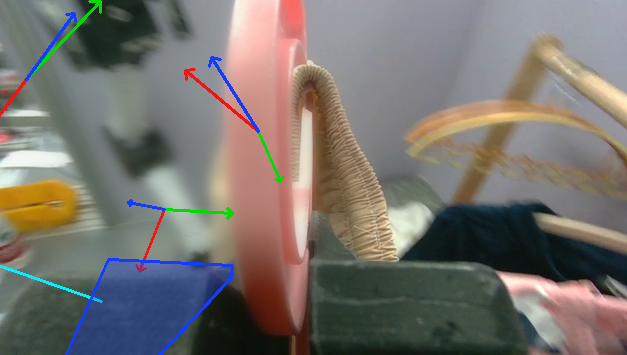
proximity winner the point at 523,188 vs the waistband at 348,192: The waistband at 348,192
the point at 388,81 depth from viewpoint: 90.2cm
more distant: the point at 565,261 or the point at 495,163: The point at 495,163
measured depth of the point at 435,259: 44.3cm
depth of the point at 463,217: 40.1cm
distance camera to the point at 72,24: 32.6cm
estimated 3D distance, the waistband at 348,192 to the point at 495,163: 51.3cm
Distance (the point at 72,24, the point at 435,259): 50.8cm
